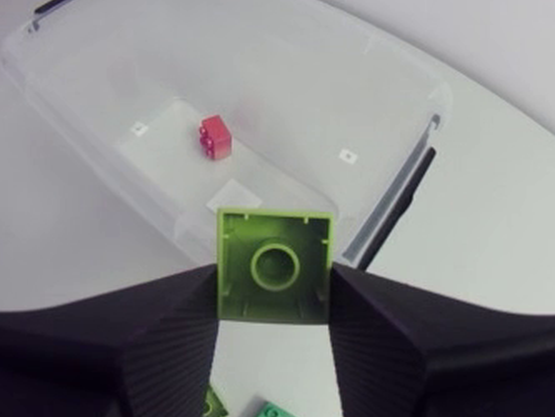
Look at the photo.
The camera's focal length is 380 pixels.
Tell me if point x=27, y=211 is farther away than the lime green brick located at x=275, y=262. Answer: yep
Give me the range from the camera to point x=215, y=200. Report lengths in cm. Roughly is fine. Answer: 37 centimeters
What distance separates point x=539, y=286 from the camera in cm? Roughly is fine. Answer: 36 centimeters
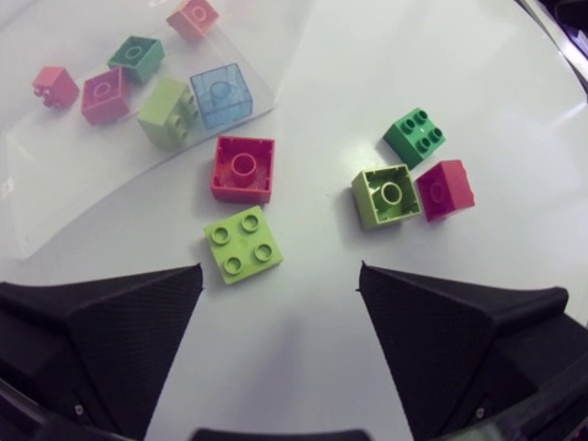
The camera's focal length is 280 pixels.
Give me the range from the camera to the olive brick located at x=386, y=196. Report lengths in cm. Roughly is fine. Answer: 16 centimeters
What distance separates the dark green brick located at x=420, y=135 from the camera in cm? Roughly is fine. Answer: 17 centimeters
